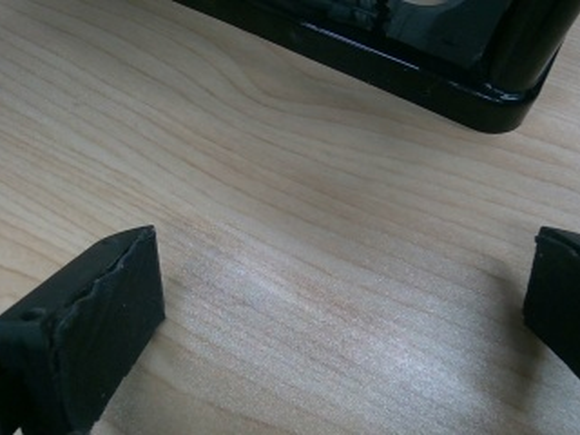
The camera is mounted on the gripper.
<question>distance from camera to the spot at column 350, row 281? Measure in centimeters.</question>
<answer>Roughly 10.3 cm from the viewpoint.</answer>
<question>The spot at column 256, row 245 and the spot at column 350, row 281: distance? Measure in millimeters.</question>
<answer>Around 27 mm.</answer>
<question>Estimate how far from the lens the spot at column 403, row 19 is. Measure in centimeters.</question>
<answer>12.8 cm, roughly.</answer>
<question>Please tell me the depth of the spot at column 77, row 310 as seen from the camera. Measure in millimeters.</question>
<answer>I'd estimate 59 mm.</answer>
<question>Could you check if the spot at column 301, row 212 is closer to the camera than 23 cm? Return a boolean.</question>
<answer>true</answer>
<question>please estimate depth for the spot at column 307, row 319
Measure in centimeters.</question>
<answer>Roughly 9.9 cm.</answer>
